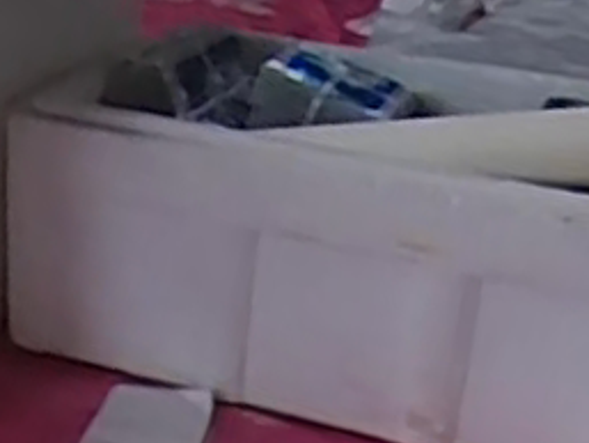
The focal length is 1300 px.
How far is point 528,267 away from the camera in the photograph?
0.640 metres

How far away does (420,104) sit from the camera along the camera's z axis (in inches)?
33.28

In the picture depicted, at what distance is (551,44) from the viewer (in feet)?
5.276

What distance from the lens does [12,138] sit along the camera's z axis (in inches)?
27.53

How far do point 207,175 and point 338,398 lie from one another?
138 mm

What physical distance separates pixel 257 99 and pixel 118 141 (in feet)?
0.467

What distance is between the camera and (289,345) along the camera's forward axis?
688mm

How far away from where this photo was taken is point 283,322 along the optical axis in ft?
2.247

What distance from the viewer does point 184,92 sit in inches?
31.15

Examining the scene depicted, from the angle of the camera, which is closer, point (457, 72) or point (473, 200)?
point (473, 200)

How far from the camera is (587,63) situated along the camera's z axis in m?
1.550

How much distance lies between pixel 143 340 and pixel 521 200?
0.711 ft

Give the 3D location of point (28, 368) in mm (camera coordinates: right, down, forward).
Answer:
(-152, 84, 734)

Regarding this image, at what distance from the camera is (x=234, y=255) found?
677 millimetres

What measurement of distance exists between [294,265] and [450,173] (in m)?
0.091

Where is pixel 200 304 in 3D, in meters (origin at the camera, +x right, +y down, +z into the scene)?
(-0.050, 0.044, 0.688)

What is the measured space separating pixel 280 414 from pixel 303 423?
14mm

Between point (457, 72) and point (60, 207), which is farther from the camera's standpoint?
point (457, 72)

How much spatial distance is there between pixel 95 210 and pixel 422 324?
0.181m

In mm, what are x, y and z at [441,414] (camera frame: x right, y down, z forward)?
(76, 100, 682)
